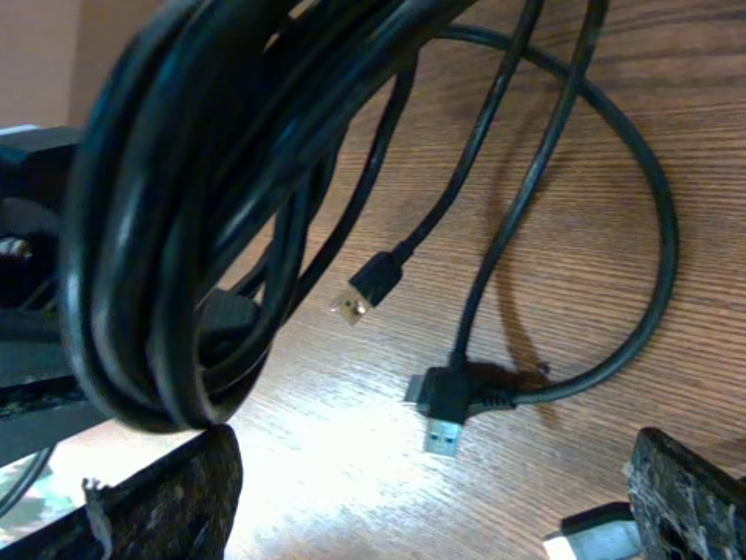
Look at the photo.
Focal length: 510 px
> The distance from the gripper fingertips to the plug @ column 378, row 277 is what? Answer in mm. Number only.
120
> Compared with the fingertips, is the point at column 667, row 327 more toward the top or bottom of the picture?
top
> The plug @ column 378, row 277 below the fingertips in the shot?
no
